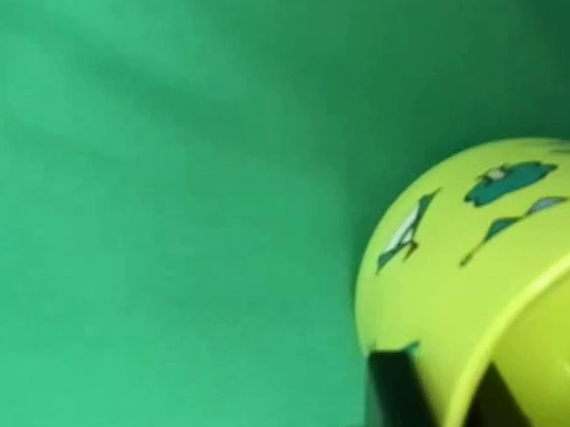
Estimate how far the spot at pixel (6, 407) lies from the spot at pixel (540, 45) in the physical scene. 6.8 in
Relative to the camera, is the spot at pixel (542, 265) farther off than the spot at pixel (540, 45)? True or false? false
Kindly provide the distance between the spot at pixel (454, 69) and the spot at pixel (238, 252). 2.8 in
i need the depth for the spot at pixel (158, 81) 9.4 in
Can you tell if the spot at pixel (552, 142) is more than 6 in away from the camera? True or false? true
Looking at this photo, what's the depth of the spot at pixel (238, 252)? 9.7 in
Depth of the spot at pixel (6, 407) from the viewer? 10.1 in
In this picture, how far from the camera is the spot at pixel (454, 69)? 9.3 in
